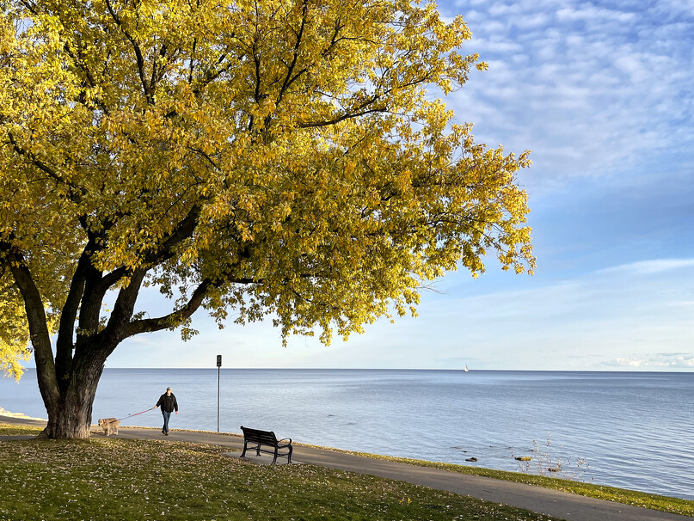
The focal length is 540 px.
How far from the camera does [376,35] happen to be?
15590mm

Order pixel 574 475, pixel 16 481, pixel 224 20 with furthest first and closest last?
1. pixel 574 475
2. pixel 224 20
3. pixel 16 481

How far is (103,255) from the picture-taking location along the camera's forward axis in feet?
40.5

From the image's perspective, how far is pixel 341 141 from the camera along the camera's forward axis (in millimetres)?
14621

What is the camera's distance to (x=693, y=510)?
1417 centimetres

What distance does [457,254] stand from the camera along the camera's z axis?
1377cm

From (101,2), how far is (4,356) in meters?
30.6

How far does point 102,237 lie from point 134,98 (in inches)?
156

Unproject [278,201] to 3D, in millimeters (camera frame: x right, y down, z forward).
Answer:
(-1576, -1354, 12661)

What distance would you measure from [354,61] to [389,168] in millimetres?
4539

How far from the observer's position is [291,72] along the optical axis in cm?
1486

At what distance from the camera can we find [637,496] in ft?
53.5

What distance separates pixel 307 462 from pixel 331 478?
343 centimetres

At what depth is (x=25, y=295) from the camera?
17.4 m

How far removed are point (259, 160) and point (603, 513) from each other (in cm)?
1179

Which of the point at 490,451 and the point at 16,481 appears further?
the point at 490,451

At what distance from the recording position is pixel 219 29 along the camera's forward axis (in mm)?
14435

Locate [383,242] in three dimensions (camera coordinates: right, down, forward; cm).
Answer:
(100, -49, 1453)

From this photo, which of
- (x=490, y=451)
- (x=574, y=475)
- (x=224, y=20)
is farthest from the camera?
(x=490, y=451)

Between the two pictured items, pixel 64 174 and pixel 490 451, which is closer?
pixel 64 174

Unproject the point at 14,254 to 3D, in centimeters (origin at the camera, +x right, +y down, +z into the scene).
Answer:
(-988, -18, 1664)

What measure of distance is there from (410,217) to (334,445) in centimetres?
2634

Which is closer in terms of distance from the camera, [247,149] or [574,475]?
[247,149]
